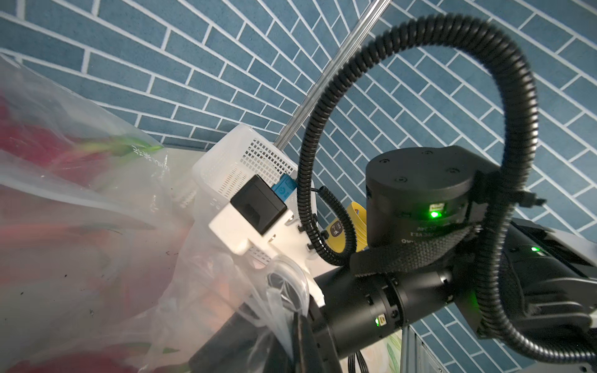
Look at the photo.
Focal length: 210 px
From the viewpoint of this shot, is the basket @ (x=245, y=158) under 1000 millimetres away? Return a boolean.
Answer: True
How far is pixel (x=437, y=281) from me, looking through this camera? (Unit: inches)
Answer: 5.8 inches.
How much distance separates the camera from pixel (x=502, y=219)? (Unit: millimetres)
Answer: 100 millimetres.
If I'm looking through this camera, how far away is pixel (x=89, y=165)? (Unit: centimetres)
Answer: 23.2 centimetres.
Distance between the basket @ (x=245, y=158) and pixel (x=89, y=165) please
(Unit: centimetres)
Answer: 40.3 centimetres.
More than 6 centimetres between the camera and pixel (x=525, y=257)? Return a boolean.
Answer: True
